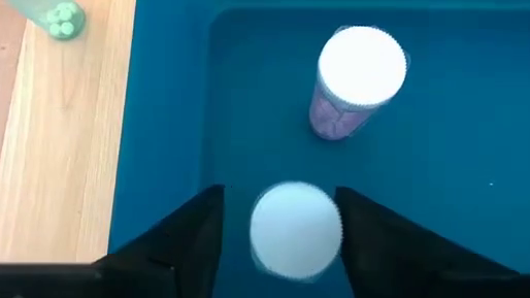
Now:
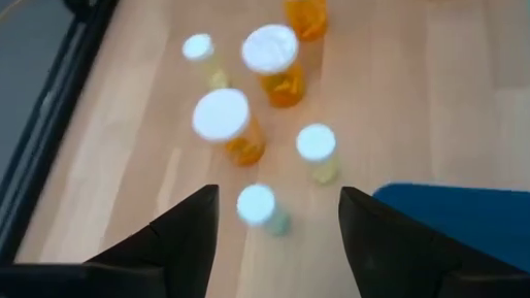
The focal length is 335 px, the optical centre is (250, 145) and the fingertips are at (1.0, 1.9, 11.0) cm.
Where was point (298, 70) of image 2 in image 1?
out of view
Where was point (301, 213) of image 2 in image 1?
[103, 8]
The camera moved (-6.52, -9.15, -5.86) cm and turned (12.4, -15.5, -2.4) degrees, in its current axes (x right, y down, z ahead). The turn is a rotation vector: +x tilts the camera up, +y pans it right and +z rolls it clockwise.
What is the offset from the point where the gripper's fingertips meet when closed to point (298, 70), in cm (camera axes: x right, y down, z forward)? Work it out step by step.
Same point in image 1: out of view, so can't triangulate
Depth by eye ~ 28.1 cm
Right of the camera = (x - centre x) * depth / focal length = (298 - 250) * 28.1 / 335 = 4.0 cm
Down from the camera = (y - centre y) * depth / focal length = (70 - 145) * 28.1 / 335 = -6.3 cm
From the fingertips = (right, down, depth) - fingertips = (4.0, -6.3, 28.1) - (1.0, 1.9, 11.0) = (3.0, -8.2, 17.1) cm
Between the fingers? no
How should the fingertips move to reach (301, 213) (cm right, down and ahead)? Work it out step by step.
Same point in image 1: (103, 8)
Lens distortion: small
Without the rotation = (103, 8) rotated by (-12.4, 15.5, 2.4) degrees = (211, 90)
Disparity in y = 90 - 213 = -123 px
Pixels from centre = 90 - 145 = -55 px
Depth = (focal length * move down - pixels from centre * move ahead) / disparity = (335 * (-9.15) - (-55) * (-5.86)) / (-123) = (-3065.25 - 322.3) / (-123) = -3387.55 / (-123) = 27.5 cm
Right of the camera = (x - centre x) * depth / focal length = (301 - 250) * 27.5 / 335 = 4.2 cm
Down from the camera = (y - centre y) * depth / focal length = (213 - 145) * 27.5 / 335 = 5.6 cm
From the fingertips = (right, down, depth) - fingertips = (4.2, 5.6, 27.5) - (1.0, 1.9, 11.0) = (3.2, 3.7, 16.5) cm
Between the fingers? no
